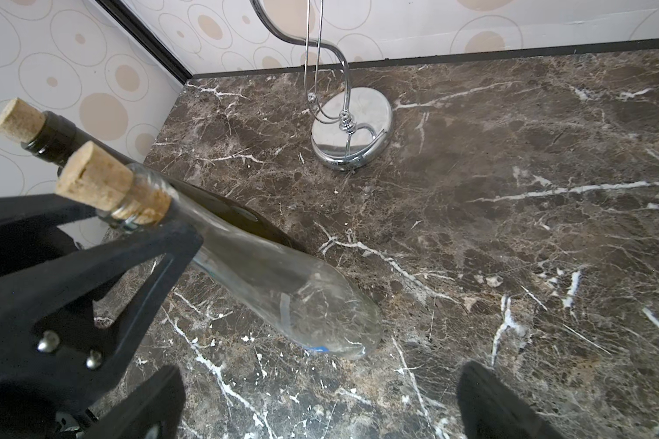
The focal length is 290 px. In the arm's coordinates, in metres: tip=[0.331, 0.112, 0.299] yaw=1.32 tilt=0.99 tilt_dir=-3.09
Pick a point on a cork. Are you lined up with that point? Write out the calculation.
Cork: pixel (96, 180)
Where the gripper would land if it went straight down: (427, 374)
Gap right in the picture ≈ -0.092 m
Gap up in the picture ≈ 0.072 m
Picture right, in the arm's axes = (cos(yaw), sin(yaw)) = (cos(1.32), sin(1.32)) = (0.248, 0.969)
Picture up, in the arm's axes = (-sin(yaw), cos(yaw)) = (-0.969, 0.248)
Move = gap right · picture right + gap up · picture up = -0.092 · (0.248, 0.969) + 0.072 · (-0.969, 0.248) = (-0.093, -0.071) m
Goal = tip + move = (0.331, 0.112) + (-0.093, -0.071) = (0.238, 0.041) m
Length of the move = √((-0.093)² + (-0.071)²) = 0.117 m
Lined up (within 0.02 m)? 0.117 ≥ 0.02, so no
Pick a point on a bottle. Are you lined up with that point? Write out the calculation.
Bottle: pixel (46, 133)
Where the gripper would land if it went straight down: (427, 374)
Gap right in the picture ≈ -0.166 m
Gap up in the picture ≈ 0.122 m
Picture right, in the arm's axes = (cos(yaw), sin(yaw)) = (cos(1.32), sin(1.32)) = (0.248, 0.969)
Picture up, in the arm's axes = (-sin(yaw), cos(yaw)) = (-0.969, 0.248)
Move = gap right · picture right + gap up · picture up = -0.166 · (0.248, 0.969) + 0.122 · (-0.969, 0.248) = (-0.159, -0.131) m
Goal = tip + move = (0.331, 0.112) + (-0.159, -0.131) = (0.172, -0.019) m
Length of the move = √((-0.159)² + (-0.131)²) = 0.206 m
Lined up (within 0.02 m)? 0.206 ≥ 0.02, so no
